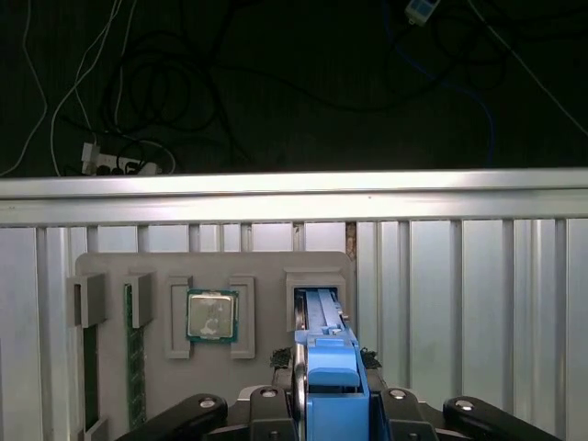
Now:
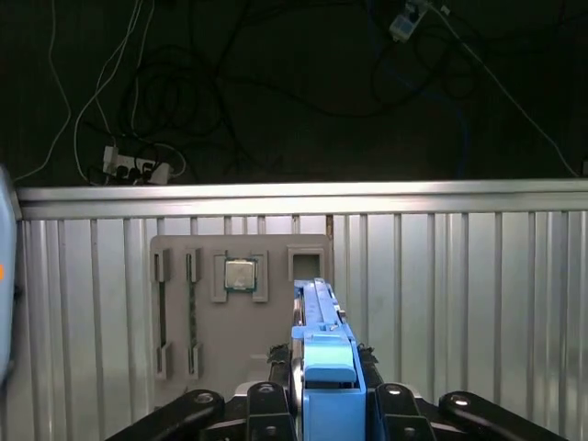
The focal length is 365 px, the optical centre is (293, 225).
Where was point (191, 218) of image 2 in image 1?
[139, 226]
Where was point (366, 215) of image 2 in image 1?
[406, 222]
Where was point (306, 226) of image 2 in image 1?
[314, 240]
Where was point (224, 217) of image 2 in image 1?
[189, 225]
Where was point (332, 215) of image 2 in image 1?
[354, 222]
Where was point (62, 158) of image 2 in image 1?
[37, 157]
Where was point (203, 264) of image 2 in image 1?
[155, 298]
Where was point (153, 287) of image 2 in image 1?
[76, 334]
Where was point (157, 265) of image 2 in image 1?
[79, 301]
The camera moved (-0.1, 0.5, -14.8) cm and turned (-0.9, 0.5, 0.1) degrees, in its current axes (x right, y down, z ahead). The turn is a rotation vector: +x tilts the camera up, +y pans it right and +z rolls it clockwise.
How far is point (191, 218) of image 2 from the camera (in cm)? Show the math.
Same point in image 1: (139, 226)
Lens distortion: small
With the camera's turn undone = (139, 226) rotated by (0.9, -0.5, -0.1) degrees = (135, 221)
Parallax in x = 135 - 191 = -56 px
Pixels from centre = 135 - 293 = -158 px
Depth = (focal length × move right - pixels from centre × move ahead) / parallax = (365 × (-0.1) - (-158) × (-14.8)) / (-56) = (-36.5 - 2338.4) / (-56) = -2374.9 / (-56) = 42.4 cm
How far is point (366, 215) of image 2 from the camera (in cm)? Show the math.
Same point in image 1: (406, 222)
Lens distortion: small
With the camera's turn undone = (406, 222) rotated by (0.9, -0.5, -0.1) degrees = (403, 216)
Parallax in x = 403 - 366 = 37 px
Pixels from centre = 403 - 293 = 110 px
Depth = (focal length × move right - pixels from centre × move ahead) / parallax = (365 × (-0.1) - 110 × (-14.8)) / 37 = (-36.5 - (-1628)) / 37 = 1591.5 / 37 = 43.0 cm
